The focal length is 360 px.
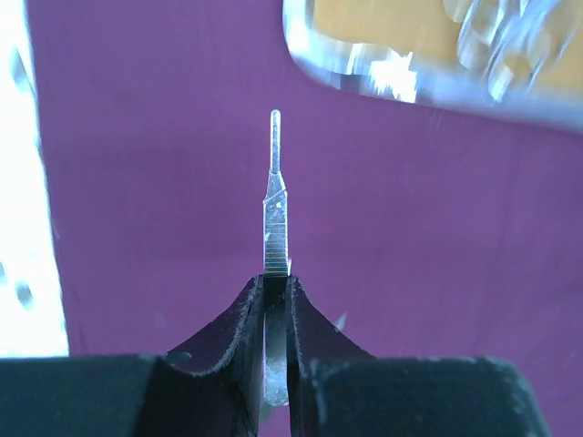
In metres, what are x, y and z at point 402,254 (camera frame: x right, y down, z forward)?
(0.074, 0.023, 0.251)

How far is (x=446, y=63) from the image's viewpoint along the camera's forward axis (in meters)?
0.22

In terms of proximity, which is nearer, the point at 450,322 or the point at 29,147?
the point at 29,147

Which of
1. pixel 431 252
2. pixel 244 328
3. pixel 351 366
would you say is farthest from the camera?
pixel 431 252

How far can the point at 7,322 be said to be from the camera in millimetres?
258

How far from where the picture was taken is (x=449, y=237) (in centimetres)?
24.9

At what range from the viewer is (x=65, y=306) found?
25.4cm

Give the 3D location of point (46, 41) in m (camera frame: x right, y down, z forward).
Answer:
(-0.152, -0.109, 0.212)

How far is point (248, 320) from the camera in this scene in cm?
9.7

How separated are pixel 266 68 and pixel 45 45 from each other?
5.28 inches

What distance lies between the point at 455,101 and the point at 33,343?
34.2 centimetres

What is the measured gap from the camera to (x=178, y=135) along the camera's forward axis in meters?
0.23

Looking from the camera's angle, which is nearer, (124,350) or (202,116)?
(202,116)

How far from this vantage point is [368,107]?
0.23 m

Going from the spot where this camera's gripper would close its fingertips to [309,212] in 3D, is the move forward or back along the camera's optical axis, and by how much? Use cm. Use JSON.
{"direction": "forward", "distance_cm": 9.4}

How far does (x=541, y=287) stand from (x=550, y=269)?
15 mm

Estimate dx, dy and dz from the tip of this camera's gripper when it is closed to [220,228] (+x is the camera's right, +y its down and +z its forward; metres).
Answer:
(-0.044, -0.020, 0.095)

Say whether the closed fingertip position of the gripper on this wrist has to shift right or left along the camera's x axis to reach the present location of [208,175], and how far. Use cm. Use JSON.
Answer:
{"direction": "left", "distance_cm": 5.1}

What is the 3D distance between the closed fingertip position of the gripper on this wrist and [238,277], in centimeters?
11.0

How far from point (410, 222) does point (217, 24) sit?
6.98 inches

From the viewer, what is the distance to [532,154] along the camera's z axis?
9.30 inches

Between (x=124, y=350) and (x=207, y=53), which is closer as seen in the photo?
(x=207, y=53)

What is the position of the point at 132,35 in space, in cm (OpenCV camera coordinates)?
(-10.0, -11.3, 21.2)

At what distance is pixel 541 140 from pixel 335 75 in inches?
5.72

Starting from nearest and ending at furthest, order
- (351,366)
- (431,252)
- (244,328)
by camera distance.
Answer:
(351,366) < (244,328) < (431,252)

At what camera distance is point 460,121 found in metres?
0.23

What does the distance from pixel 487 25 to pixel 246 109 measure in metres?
0.16
